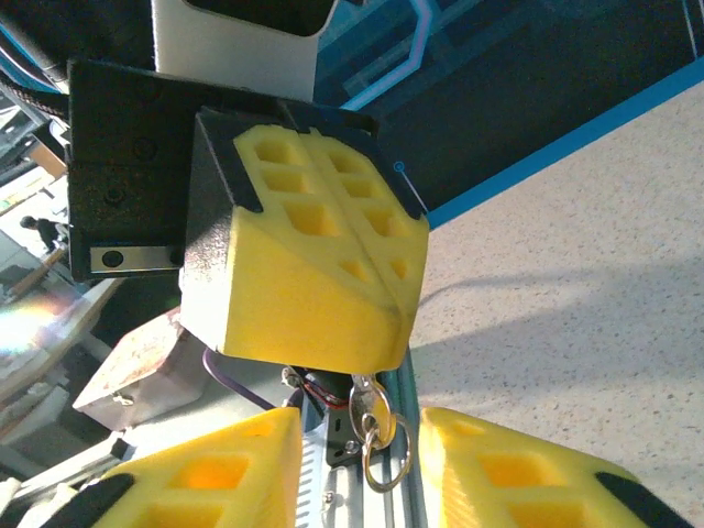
[request] In terms of distance to the camera, which is greater: the spot at pixel (385,69) or the spot at pixel (163,180)?
[reply] The spot at pixel (385,69)
[request] Determine whether the spot at pixel (162,102) is located at a distance greater than 20 centimetres from the camera. Return a boolean.
[reply] False
[request] Could you work out the distance between the spot at pixel (162,102) and the spot at pixel (385,69)?
[reply] 56.8 centimetres
[request] From the camera's point of view, is the spot at pixel (516,438) or the spot at pixel (306,188) farther away?
[reply] The spot at pixel (306,188)
